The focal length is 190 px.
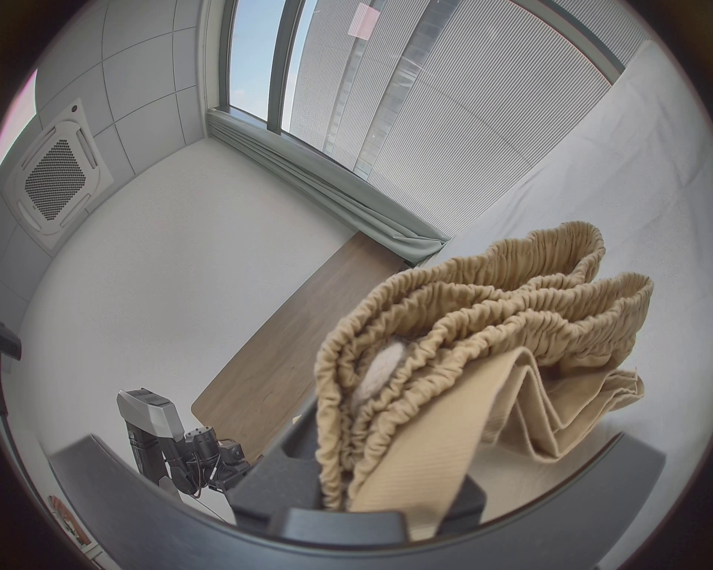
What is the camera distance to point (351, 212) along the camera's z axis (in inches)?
47.40

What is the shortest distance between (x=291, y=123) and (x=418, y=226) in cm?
124.0

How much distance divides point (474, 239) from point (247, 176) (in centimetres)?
166.4

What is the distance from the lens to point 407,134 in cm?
84.5

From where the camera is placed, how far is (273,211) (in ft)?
4.095

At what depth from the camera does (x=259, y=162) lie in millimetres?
1333

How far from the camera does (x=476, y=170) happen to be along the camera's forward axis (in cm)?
77.1

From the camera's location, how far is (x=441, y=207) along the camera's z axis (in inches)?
39.98

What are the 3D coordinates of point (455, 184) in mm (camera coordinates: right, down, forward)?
(535, -540, 884)

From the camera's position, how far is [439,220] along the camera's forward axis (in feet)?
3.546

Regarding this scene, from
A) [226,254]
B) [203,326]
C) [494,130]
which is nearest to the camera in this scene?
[494,130]

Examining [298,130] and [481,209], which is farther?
[298,130]

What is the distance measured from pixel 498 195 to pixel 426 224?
0.425 meters

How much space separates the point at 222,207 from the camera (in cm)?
114.1

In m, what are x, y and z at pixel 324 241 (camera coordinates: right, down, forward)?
(-0.204, -0.294, 1.262)

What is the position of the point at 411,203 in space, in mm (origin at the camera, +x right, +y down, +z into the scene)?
(348, -511, 1117)

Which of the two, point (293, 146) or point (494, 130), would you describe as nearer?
point (494, 130)

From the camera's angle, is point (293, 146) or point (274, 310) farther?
point (293, 146)

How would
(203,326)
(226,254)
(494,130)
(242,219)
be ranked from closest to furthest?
(494,130) → (203,326) → (226,254) → (242,219)

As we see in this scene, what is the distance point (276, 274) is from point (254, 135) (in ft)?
3.825

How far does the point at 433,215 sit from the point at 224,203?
4.685 feet

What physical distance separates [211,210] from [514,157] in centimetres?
180.9

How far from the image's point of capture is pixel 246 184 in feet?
4.209
